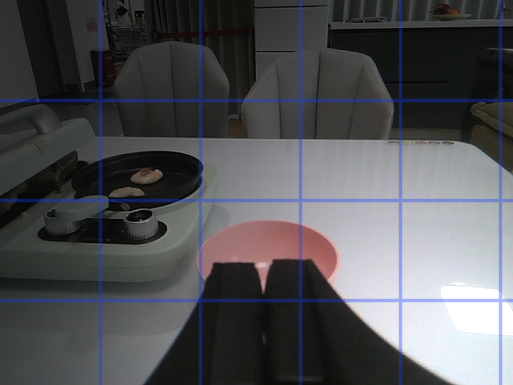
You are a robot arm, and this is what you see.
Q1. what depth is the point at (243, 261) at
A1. about 405 mm

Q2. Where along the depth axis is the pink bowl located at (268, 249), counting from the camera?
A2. about 423 mm

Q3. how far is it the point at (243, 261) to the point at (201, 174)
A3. about 185 mm

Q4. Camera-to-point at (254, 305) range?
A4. about 91 mm

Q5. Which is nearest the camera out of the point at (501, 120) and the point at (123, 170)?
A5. the point at (123, 170)

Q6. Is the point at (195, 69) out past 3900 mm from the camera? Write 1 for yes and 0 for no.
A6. 0

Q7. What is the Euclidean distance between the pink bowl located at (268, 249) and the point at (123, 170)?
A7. about 271 mm

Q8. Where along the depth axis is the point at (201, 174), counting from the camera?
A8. about 552 mm

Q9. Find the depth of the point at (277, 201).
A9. about 605 mm

